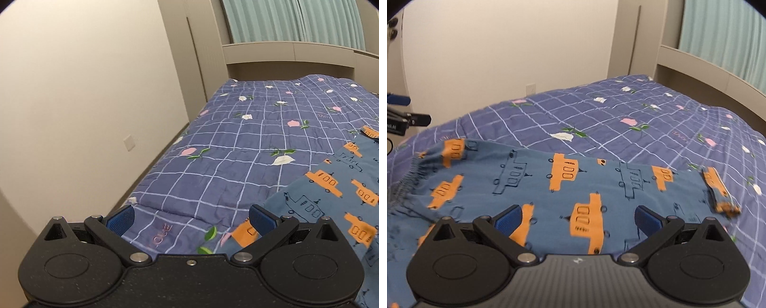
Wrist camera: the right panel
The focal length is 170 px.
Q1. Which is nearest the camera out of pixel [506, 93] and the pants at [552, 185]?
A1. Looks like the pants at [552, 185].

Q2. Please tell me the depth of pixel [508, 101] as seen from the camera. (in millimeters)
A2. 500mm from the camera.

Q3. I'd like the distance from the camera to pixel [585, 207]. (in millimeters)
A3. Around 236mm.

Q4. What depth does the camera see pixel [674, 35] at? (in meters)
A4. 1.265m from the camera.

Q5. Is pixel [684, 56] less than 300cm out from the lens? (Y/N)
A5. Y

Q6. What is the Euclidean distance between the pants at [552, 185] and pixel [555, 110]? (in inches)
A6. About 10.9in.

